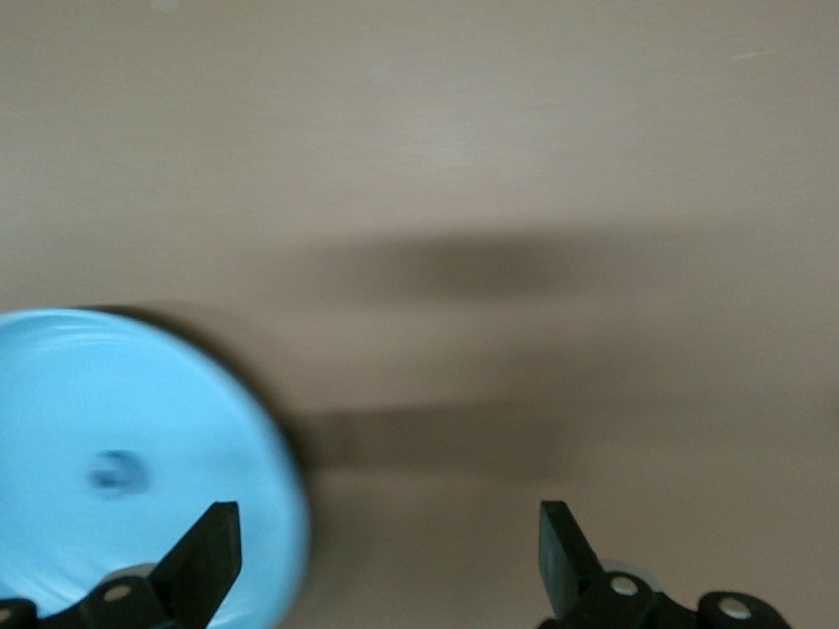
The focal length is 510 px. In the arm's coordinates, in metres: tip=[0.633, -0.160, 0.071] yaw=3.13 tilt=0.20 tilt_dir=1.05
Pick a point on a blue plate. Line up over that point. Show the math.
Blue plate: pixel (106, 434)
Spot straight below the gripper: (417, 407)
Gap right in the image ≈ -0.156 m
Gap up in the image ≈ -0.015 m
Image right, in the arm's axes = (cos(yaw), sin(yaw)) = (cos(3.13), sin(3.13)) = (-1.000, 0.012)
Image up, in the arm's axes = (-sin(yaw), cos(yaw)) = (-0.012, -1.000)
Move = gap right × image right + gap up × image up = -0.156 × (-1.000, 0.012) + (-0.015) × (-0.012, -1.000) = (0.156, 0.013) m
Goal = tip + move = (0.633, -0.160) + (0.156, 0.013) = (0.789, -0.147) m
Distance to move = √(0.156² + 0.013²) = 0.157 m
Lined up to begin with (within 0.02 m)? 0.157 ≥ 0.02, so no
